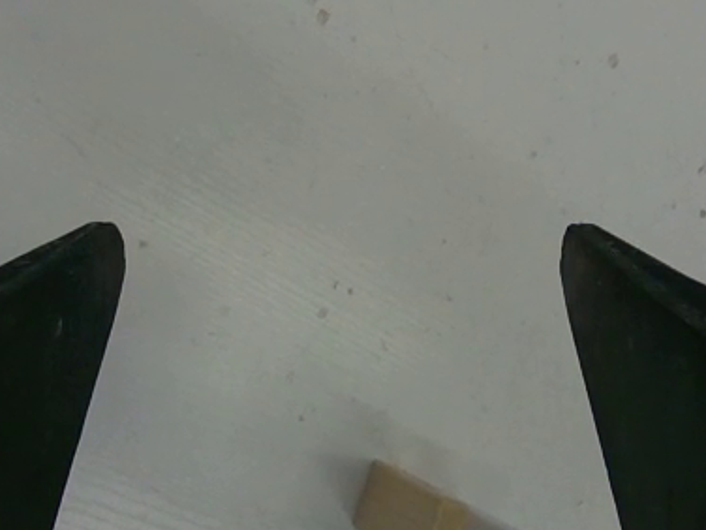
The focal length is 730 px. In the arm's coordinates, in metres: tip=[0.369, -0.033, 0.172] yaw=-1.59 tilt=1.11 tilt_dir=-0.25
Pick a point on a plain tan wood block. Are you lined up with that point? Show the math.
Plain tan wood block: pixel (414, 521)
Where the gripper would land, going straight down: (172, 299)
Gap right in the image ≈ 0.092 m
Gap up in the image ≈ -0.086 m
Image right, in the arm's axes = (cos(yaw), sin(yaw)) = (cos(-1.59), sin(-1.59)) = (-0.019, -1.000)
Image up, in the arm's axes = (-sin(yaw), cos(yaw)) = (1.000, -0.019)
Move = gap right × image right + gap up × image up = 0.092 × (-0.019, -1.000) + (-0.086) × (1.000, -0.019) = (-0.088, -0.090) m
New position = tip + move = (0.369, -0.033) + (-0.088, -0.090) = (0.281, -0.123) m
Distance to move = √((-0.088)² + (-0.090)²) = 0.126 m
Lined up (within 0.02 m)? 0.126 ≥ 0.02, so no
